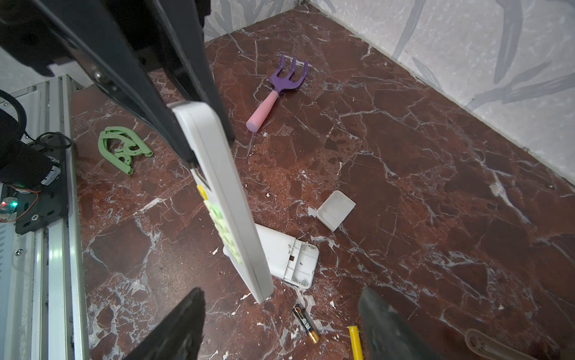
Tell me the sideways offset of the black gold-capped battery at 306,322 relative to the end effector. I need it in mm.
right: 34 mm

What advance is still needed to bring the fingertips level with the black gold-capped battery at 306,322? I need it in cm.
approximately 8.6 cm

